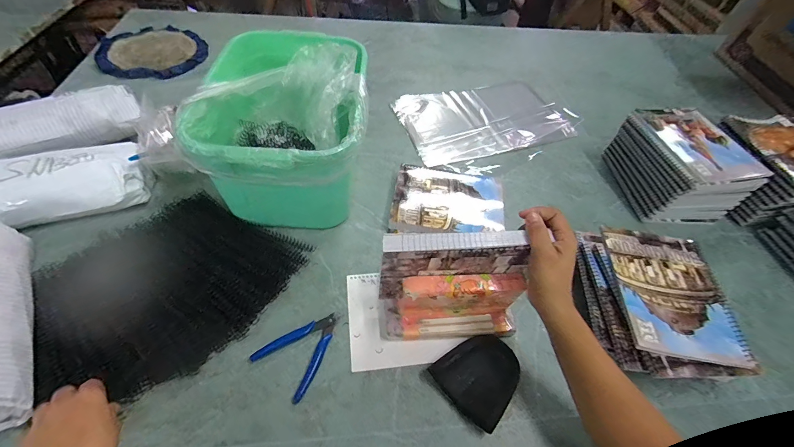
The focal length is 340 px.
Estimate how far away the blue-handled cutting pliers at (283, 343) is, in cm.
46.6
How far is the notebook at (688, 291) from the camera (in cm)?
48.4
